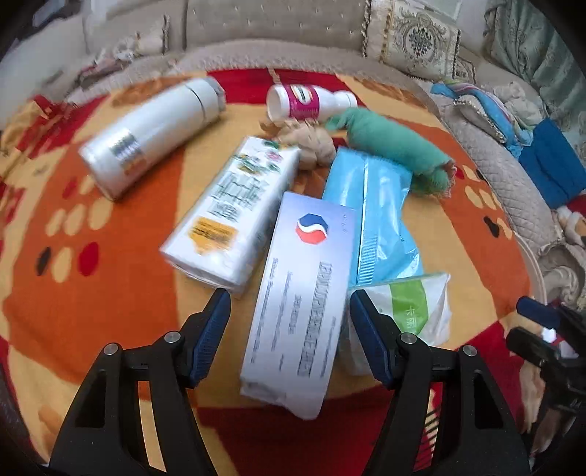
The additional distance from the camera to the pink-labelled bottle at (308, 101), beyond the white bottle at (147, 136), is 2 in.
The additional distance from the camera to the teal cloth at (396, 147), beyond the green-striped pack at (414, 304), is 3 in.
The additional distance from the camera to the light-blue packet at (377, 205), beyond the white box at (304, 304), is 2 in.
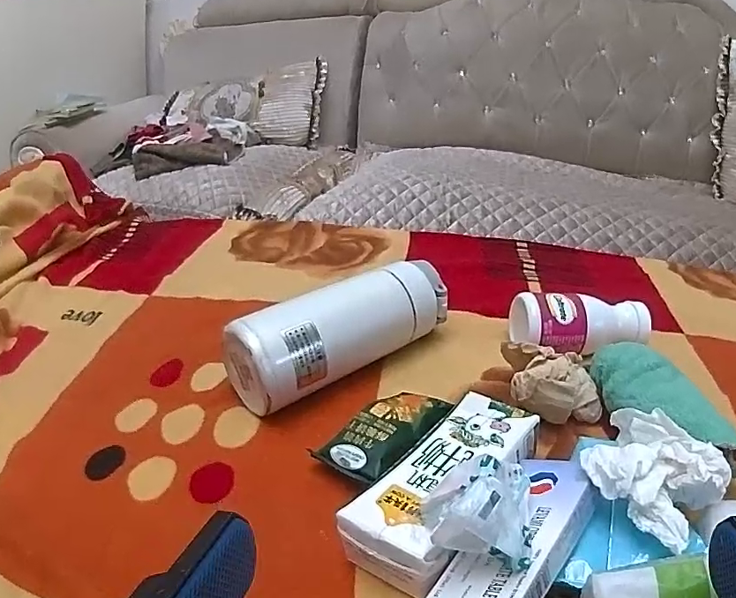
The additional distance from the camera to the small pink-labelled bottle at (574, 319), beyond the brown paper wad at (557, 388), is 3 in.
The additional distance from the camera to the point at (521, 3), beyond the point at (619, 298), is 38 in.
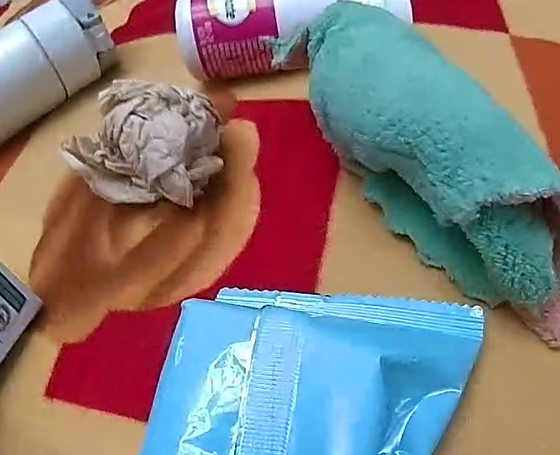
The additional distance from the camera to the point at (67, 282), beyond the point at (298, 397), is 3 in.
